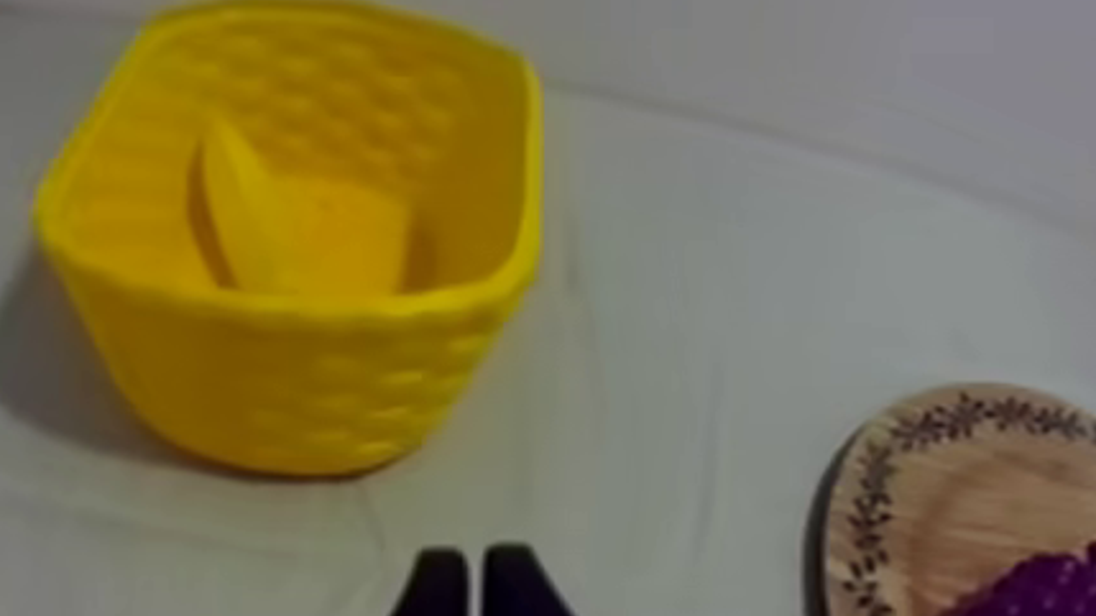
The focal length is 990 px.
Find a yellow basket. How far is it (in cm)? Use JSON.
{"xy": [297, 400], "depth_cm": 36.0}
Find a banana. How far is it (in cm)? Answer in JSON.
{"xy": [241, 218], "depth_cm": 50.4}
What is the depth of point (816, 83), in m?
0.651
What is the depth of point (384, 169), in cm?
53.1
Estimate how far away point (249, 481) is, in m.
0.412
